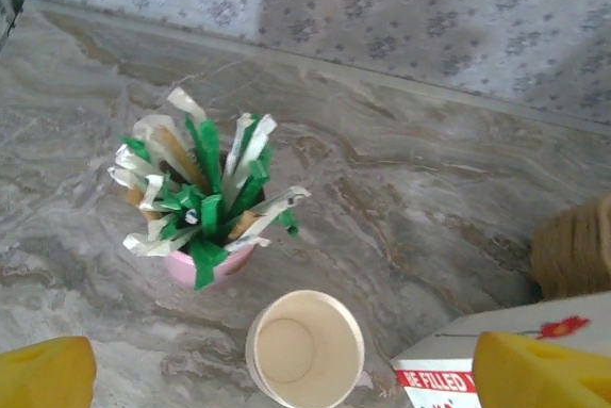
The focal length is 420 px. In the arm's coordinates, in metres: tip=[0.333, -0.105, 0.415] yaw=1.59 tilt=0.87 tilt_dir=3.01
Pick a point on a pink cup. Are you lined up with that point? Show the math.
Pink cup: pixel (179, 263)
Spot straight below the gripper: (216, 374)
Error right in the image: about -0.042 m
Error up in the image: about 0.091 m
Image right, in the arm's axes = (cos(yaw), sin(yaw)) = (cos(1.59), sin(1.59)) = (-0.019, 1.000)
Image up, in the arm's axes = (-sin(yaw), cos(yaw)) = (-1.000, -0.019)
Move = error right * image right + error up * image up = -0.042 * (-0.019, 1.000) + 0.091 * (-1.000, -0.019) = (-0.090, -0.044) m
Goal = tip + move = (0.333, -0.105) + (-0.090, -0.044) = (0.243, -0.149) m
Length of the move = sqrt((-0.090)^2 + (-0.044)^2) = 0.100 m
Lined up (within 0.02 m)? 0.100 >= 0.02, so no
